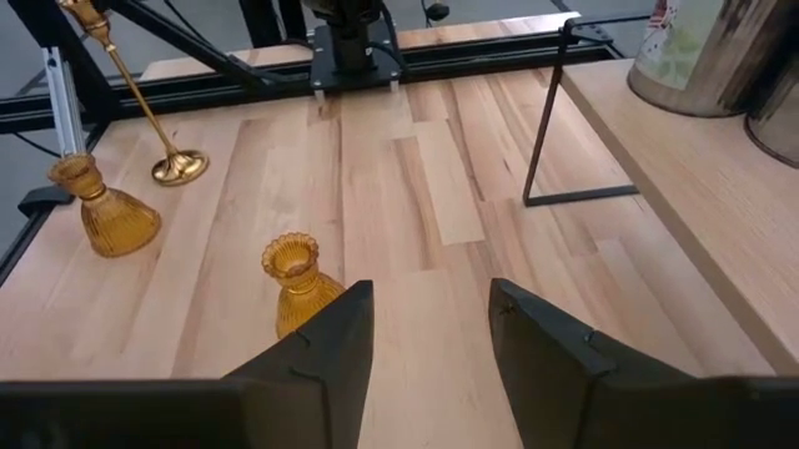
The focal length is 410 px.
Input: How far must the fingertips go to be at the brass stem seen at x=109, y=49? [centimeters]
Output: 43.6
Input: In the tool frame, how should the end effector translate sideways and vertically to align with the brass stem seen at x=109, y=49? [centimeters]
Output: left by 28.5, then up by 8.0
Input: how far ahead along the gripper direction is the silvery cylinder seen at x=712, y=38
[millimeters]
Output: 146
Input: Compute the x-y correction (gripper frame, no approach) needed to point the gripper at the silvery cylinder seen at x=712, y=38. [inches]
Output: right by 6.4, then up by 3.0
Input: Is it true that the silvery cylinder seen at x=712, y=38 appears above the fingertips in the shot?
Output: yes
